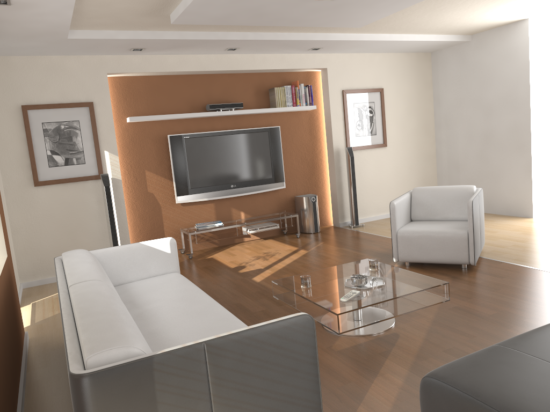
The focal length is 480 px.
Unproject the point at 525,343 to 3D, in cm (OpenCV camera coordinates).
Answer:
(112, 62, 214)

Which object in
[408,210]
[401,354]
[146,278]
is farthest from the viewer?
[408,210]

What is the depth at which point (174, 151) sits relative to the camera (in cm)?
607

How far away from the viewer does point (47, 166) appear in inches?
209

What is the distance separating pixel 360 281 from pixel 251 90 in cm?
403

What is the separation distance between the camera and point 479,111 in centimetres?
692

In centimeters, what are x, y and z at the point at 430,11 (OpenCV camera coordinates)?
(170, -213, 522)

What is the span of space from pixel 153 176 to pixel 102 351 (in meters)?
4.63

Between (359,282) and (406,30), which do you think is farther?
(406,30)

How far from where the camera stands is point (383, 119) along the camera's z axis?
286 inches

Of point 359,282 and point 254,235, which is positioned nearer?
point 359,282

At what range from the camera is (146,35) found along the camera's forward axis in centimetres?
489

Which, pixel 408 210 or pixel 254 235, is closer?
pixel 408 210

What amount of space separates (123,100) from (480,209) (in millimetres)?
4262

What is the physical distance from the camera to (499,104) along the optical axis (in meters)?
6.60

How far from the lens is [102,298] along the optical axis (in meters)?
2.21

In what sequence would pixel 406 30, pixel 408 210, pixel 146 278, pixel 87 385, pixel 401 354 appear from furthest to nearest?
pixel 406 30 > pixel 408 210 > pixel 146 278 > pixel 401 354 > pixel 87 385

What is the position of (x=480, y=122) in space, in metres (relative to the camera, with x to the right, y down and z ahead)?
(2.99, -1.21, 6.92)

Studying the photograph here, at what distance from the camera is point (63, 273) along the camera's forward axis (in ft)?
9.93

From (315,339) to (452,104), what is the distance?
636cm

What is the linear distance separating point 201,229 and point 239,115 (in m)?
1.69

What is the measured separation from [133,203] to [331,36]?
3215mm

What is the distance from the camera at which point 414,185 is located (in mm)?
7652
